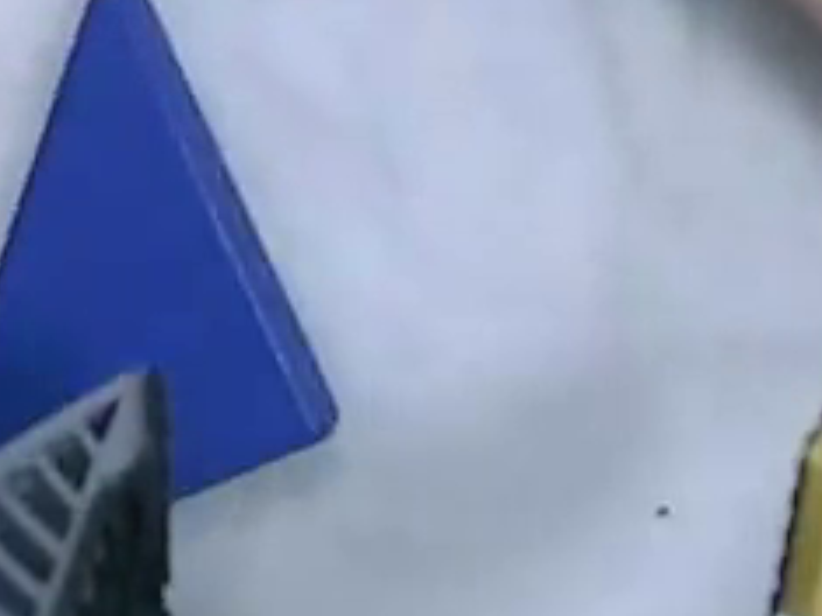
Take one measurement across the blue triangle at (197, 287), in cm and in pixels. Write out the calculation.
Physical size: about 2.8 cm
Opposite edges: (12, 224), (300, 322)
Apparent size = sqrt((300 - 12)^2 + (322 - 224)^2) = 304 px
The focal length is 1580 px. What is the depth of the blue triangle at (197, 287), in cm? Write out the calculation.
Depth = focal length * physical size / apparent size = 1580 * 2.8 / 304 = 14.6 cm
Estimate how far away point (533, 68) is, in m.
0.142
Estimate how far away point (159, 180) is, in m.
0.142
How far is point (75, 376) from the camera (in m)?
0.146
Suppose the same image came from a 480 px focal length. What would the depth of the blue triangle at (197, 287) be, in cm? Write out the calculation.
Depth = focal length * physical size / apparent size = 480 * 2.8 / 304 = 4.4 cm
